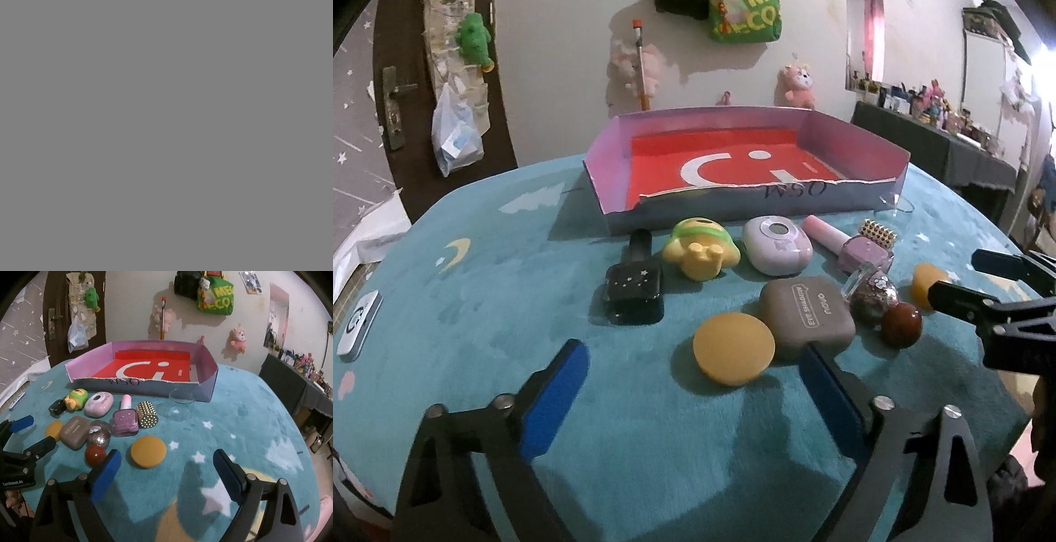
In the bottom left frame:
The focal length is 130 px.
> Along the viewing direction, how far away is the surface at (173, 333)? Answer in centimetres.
106.7 cm.
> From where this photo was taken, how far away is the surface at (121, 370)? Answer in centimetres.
31.9 cm.
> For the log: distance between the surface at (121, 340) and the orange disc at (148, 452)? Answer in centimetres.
144.0 cm.
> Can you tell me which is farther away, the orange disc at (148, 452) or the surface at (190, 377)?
The surface at (190, 377).
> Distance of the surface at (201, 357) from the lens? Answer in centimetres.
34.2 cm.
